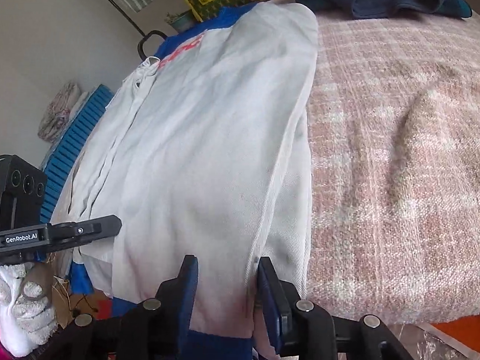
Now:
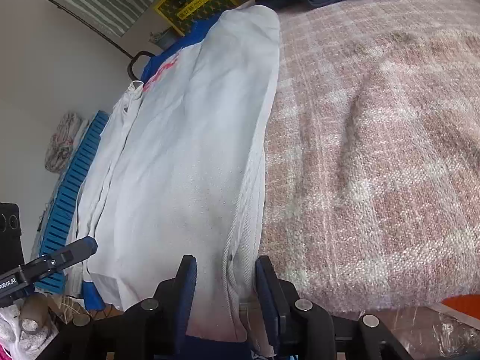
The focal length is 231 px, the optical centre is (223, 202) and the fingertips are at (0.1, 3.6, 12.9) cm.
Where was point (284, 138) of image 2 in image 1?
[330, 142]
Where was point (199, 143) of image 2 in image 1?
[222, 130]
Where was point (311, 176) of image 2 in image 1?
[362, 187]
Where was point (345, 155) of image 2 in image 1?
[395, 173]
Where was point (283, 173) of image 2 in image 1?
[331, 179]
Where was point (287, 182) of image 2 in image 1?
[335, 188]
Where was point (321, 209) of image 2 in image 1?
[372, 222]
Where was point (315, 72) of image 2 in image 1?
[361, 83]
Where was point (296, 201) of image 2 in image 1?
[346, 209]
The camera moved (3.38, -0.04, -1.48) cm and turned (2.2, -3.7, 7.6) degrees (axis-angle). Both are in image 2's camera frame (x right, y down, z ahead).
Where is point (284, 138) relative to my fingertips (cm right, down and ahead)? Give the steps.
Same point in image 1: (330, 142)
Lens distortion: too large to triangulate
Estimated depth ≈ 15.1 cm
Right of the camera ≈ 4.2 cm
Down from the camera ≈ -4.4 cm
Offset = (right, down, depth) - fingertips = (4.2, -4.4, 15.1) - (0.1, 3.6, 12.9) = (4.1, -8.0, 2.2) cm
Is that point where the fingertips would close? no
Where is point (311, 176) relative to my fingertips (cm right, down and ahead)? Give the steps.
Same point in image 1: (362, 187)
Lens distortion: too large to triangulate
Estimated depth ≈ 12.2 cm
Right of the camera ≈ 5.0 cm
Down from the camera ≈ -1.4 cm
Offset = (right, down, depth) - fingertips = (5.0, -1.4, 12.2) - (0.1, 3.6, 12.9) = (4.9, -5.0, -0.7) cm
Is that point where the fingertips would close? no
